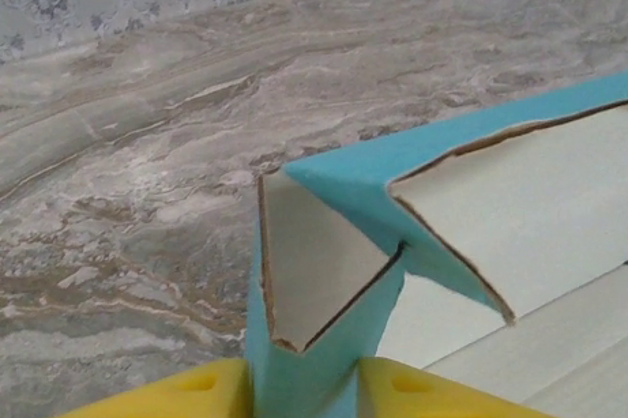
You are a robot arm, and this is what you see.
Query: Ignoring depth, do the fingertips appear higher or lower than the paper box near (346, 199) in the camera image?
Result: Lower.
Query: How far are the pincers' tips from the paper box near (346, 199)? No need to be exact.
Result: 4 cm.
